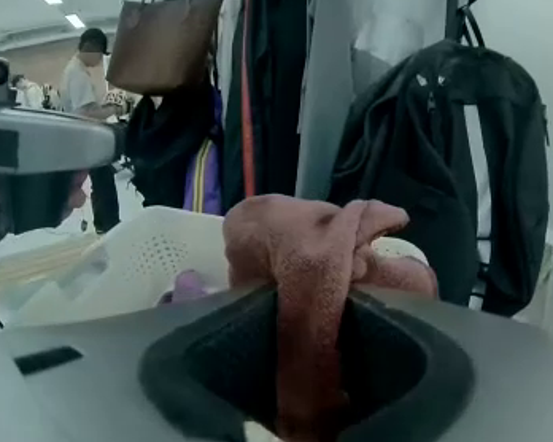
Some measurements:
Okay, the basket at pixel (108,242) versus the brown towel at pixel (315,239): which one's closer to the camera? The brown towel.
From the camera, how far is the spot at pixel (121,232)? Around 289 mm.
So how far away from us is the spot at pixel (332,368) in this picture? Around 107 mm.
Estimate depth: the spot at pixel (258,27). Around 410 mm.
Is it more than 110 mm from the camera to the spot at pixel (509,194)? Yes.
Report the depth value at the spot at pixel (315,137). Around 410 mm.
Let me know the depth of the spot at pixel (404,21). Around 307 mm.
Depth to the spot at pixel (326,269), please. Around 100 mm.
